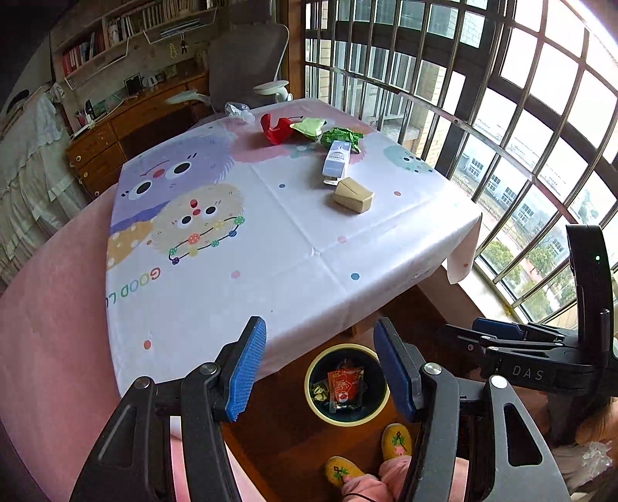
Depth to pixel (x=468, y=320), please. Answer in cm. 76.7
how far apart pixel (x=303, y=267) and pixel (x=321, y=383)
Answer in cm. 58.7
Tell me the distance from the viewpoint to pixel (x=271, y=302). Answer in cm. 29.3
